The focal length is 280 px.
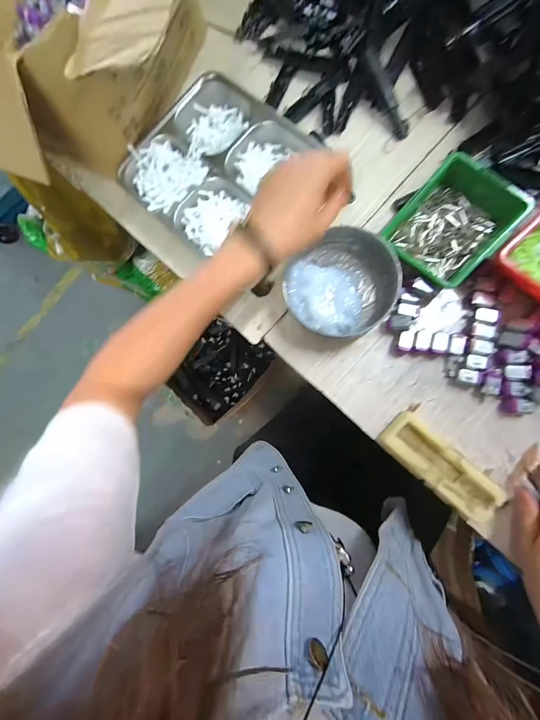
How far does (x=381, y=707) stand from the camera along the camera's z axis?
177 mm

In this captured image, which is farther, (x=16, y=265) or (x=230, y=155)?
(x=16, y=265)

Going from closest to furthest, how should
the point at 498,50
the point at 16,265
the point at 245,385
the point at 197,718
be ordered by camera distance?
1. the point at 197,718
2. the point at 498,50
3. the point at 245,385
4. the point at 16,265

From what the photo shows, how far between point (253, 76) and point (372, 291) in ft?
1.282

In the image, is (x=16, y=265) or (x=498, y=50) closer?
(x=498, y=50)

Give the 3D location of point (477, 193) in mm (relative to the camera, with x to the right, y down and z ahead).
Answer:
(249, -199, 342)

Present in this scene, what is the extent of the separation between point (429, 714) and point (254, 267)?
0.331 meters

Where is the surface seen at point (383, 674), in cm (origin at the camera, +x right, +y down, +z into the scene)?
(7.5, 20.7, 18.8)

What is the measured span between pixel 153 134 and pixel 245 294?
26.8 cm

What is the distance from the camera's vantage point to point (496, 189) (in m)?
0.328

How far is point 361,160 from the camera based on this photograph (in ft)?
1.353

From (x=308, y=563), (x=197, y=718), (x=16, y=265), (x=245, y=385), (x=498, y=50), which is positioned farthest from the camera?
(x=16, y=265)

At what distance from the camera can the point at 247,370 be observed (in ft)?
2.623

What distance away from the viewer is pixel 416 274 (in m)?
0.360

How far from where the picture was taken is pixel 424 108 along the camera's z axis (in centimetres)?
40.5

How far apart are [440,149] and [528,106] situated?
0.370 ft

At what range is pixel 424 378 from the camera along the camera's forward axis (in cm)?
36.4

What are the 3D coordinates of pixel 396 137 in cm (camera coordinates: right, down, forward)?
(17.9, -31.5, 40.2)

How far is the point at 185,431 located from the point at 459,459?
40.35 inches

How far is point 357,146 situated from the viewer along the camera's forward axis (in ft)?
1.354

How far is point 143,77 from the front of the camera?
375 mm

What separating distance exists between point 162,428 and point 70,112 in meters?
0.989

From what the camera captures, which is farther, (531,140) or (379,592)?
(531,140)
